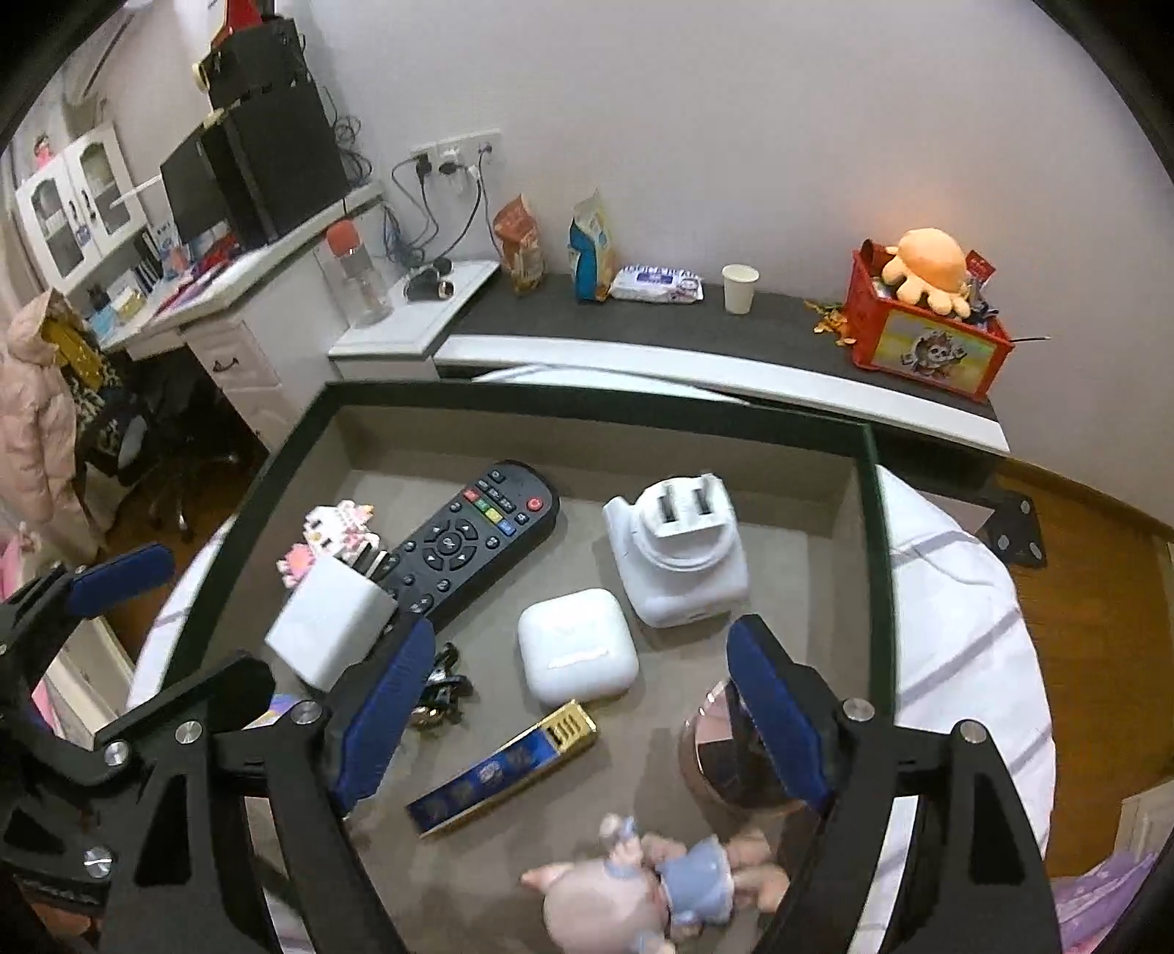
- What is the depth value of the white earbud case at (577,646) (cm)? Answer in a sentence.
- The white earbud case at (577,646) has a depth from the camera of 16.3 cm.
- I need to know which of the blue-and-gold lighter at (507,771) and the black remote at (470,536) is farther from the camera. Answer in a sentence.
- From the camera's viewpoint, the farther of the blue-and-gold lighter at (507,771) and the black remote at (470,536) is the black remote.
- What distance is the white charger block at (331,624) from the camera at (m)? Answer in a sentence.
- The z-distance from the camera to the white charger block at (331,624) is 0.157 m.
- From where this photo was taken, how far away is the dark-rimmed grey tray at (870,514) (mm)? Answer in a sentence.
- The z-distance from the camera to the dark-rimmed grey tray at (870,514) is 149 mm.
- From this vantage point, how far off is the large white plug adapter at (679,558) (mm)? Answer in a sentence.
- The depth of the large white plug adapter at (679,558) is 154 mm.
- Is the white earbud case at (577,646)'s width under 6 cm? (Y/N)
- Y.
